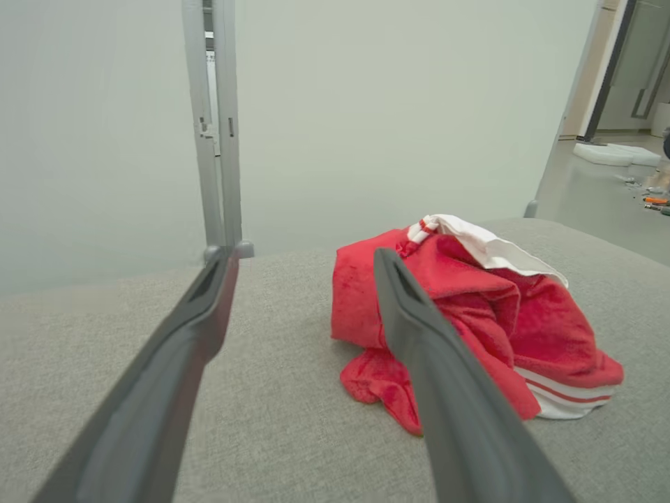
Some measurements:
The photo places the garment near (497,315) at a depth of 24.6 cm.
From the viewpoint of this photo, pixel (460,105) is 85.0 cm away.
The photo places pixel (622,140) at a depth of 375.0 cm.
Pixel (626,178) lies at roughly 252.4 cm from the camera.
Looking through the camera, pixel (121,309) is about 31.7 cm away.
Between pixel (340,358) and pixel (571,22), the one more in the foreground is pixel (340,358).
